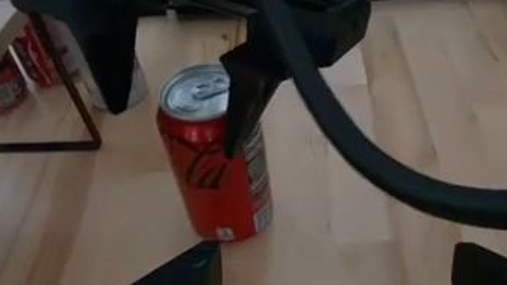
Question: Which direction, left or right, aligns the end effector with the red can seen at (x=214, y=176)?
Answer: Looks like left.

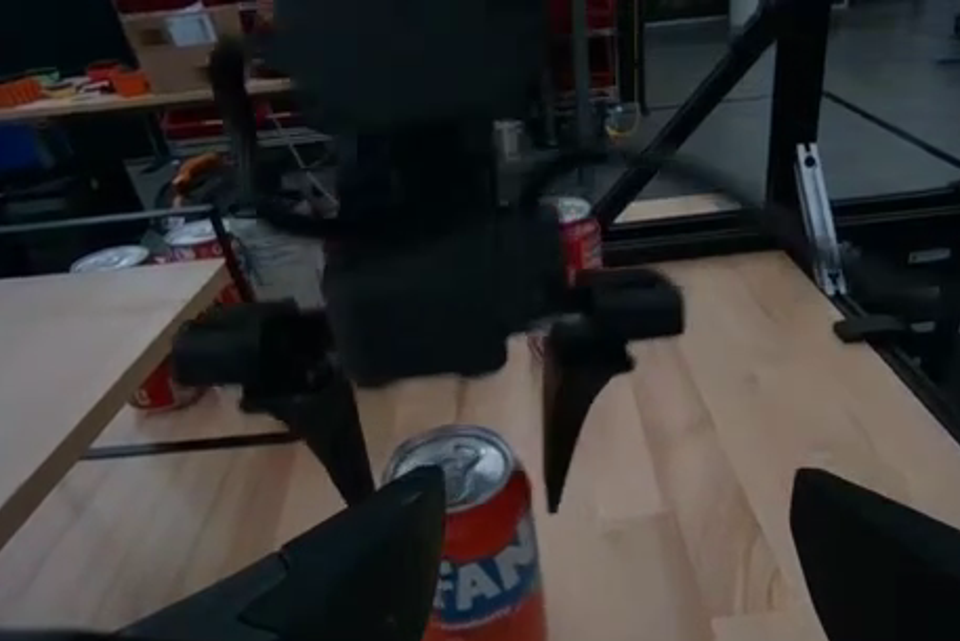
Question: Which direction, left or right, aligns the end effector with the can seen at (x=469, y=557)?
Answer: Looks like left.

